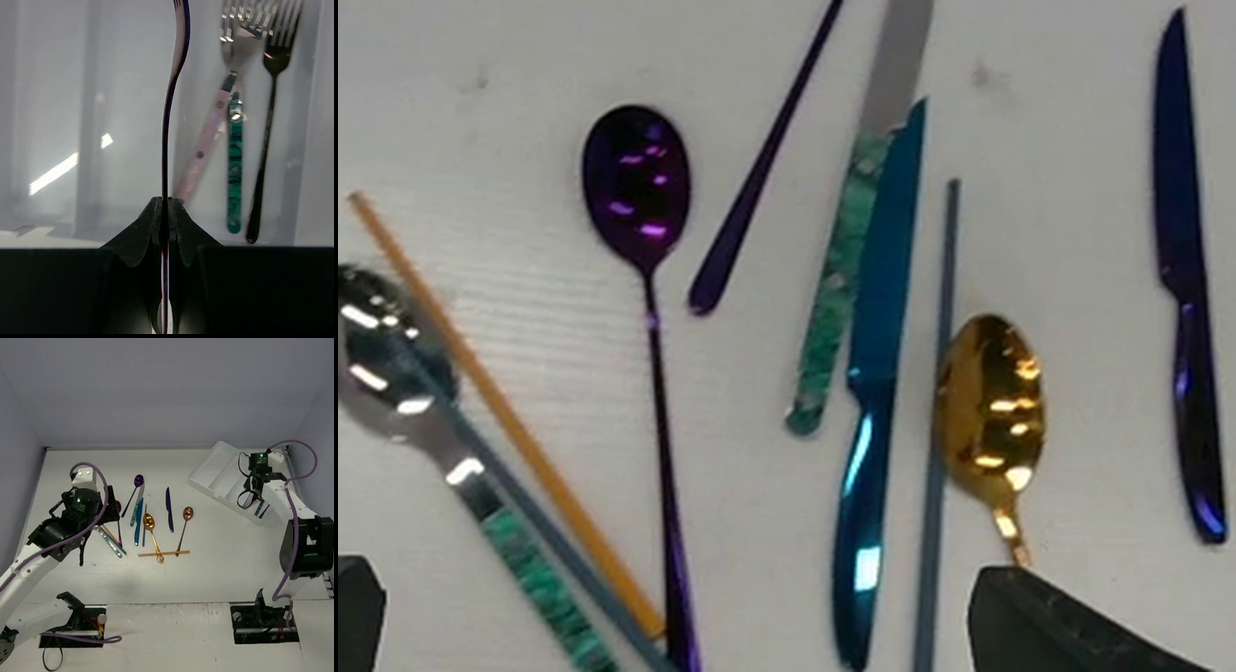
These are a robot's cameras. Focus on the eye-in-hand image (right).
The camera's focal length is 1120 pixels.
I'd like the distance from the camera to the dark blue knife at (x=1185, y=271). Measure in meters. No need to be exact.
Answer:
Estimated at 0.42 m.
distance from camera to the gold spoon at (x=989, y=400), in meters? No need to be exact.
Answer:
About 0.38 m from the camera.
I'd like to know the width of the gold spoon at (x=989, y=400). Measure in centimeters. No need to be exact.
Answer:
Looks like 3 cm.
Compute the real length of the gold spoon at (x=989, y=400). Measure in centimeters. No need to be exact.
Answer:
7 cm or so.
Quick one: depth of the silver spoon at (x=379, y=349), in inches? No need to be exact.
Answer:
It's roughly 14 in from the lens.
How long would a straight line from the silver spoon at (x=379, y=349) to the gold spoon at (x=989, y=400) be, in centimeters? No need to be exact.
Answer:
20 cm
